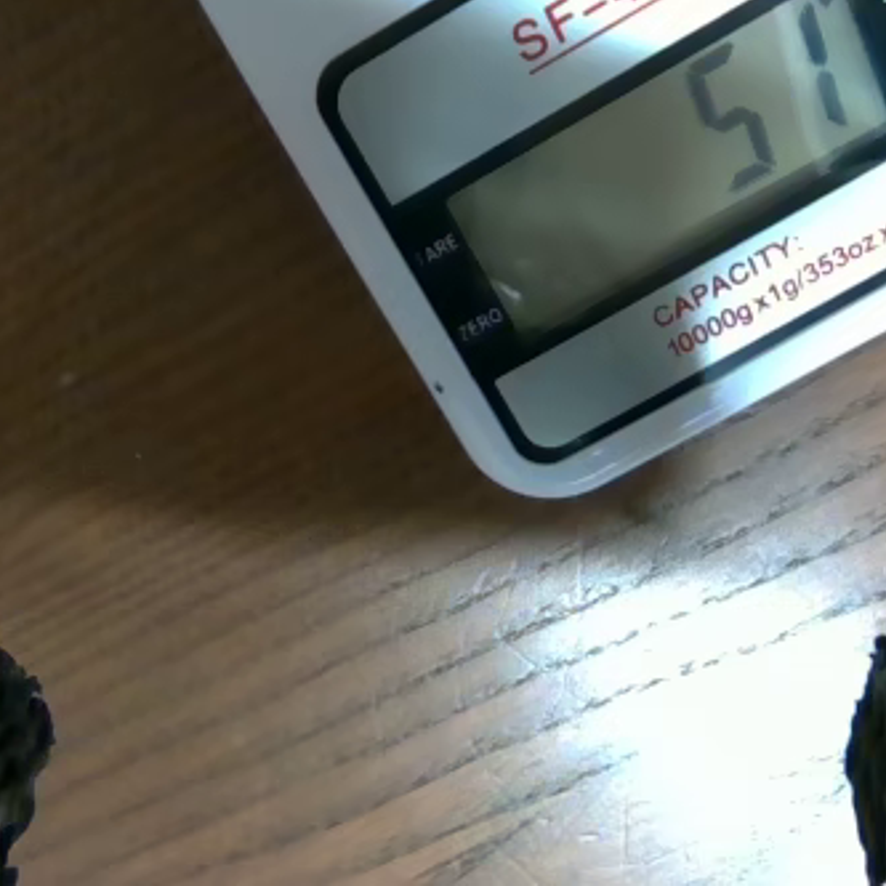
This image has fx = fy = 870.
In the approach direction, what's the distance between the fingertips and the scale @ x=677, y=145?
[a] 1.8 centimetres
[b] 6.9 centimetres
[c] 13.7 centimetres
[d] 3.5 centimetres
[d]
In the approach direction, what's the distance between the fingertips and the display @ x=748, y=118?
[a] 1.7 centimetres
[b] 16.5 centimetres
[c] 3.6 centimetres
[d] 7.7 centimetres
[c]
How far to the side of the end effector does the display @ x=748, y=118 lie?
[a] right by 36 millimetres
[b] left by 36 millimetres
[a]
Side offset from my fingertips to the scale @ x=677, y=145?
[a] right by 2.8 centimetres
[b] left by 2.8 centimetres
[a]
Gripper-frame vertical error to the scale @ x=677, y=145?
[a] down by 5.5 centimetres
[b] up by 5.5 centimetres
[b]
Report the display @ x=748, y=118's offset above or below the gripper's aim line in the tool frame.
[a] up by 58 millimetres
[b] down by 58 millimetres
[a]
